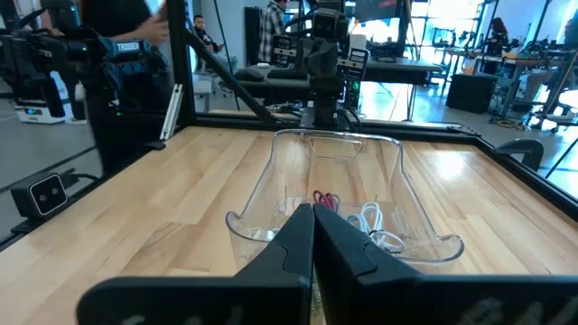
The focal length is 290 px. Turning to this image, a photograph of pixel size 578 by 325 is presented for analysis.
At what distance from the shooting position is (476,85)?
15.475 feet

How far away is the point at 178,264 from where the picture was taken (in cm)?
32.5

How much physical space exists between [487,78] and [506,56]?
0.44 meters

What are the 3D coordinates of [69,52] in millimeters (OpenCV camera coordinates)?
(-485, -252, 656)

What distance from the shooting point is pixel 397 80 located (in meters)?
1.05

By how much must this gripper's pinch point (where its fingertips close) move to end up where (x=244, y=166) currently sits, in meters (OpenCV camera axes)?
(-0.090, -0.016, 0.451)

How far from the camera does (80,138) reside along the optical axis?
10.232 ft

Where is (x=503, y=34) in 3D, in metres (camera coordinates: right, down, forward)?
(3.095, -1.859, 4.165)

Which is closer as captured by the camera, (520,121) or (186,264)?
(186,264)

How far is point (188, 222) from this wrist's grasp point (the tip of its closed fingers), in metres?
0.33

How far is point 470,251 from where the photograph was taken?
1.159ft

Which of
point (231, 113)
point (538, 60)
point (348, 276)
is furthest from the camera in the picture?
point (538, 60)

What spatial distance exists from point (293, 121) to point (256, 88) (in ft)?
1.22

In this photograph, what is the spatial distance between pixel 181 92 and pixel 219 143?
0.596 ft

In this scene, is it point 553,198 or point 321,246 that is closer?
point 321,246

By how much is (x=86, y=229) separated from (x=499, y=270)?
19.62 inches

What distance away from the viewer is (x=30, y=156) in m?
2.66

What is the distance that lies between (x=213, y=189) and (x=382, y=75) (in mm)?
805

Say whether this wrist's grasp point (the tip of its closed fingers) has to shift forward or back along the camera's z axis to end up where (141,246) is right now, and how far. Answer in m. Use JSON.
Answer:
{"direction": "forward", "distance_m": 0.241}

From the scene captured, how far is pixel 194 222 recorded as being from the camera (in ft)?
1.30

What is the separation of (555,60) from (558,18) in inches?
22.04

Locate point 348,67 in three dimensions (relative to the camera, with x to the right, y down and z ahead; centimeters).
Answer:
(11.8, -18.6, 56.0)

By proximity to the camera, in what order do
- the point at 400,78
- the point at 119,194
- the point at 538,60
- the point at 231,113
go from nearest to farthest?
the point at 119,194 → the point at 231,113 → the point at 400,78 → the point at 538,60

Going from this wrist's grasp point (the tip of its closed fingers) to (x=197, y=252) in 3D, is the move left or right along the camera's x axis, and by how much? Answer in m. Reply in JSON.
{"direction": "left", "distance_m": 0.114}

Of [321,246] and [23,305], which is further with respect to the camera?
[23,305]

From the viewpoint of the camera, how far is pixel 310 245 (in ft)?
0.24

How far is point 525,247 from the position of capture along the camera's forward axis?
36.1 cm
